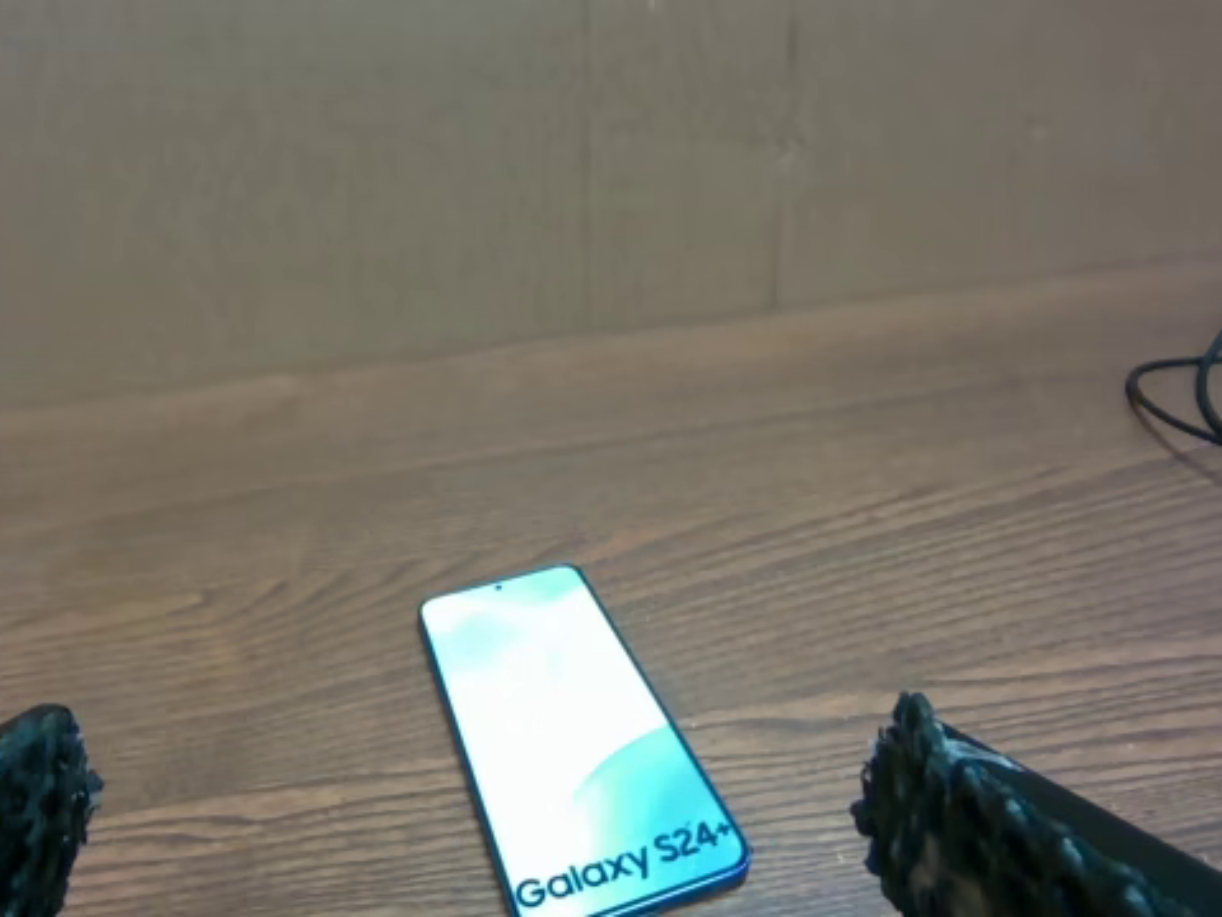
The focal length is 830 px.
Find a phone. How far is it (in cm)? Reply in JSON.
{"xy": [612, 831], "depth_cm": 25.8}
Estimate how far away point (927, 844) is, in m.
0.087
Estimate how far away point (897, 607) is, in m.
0.346
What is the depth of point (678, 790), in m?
0.269
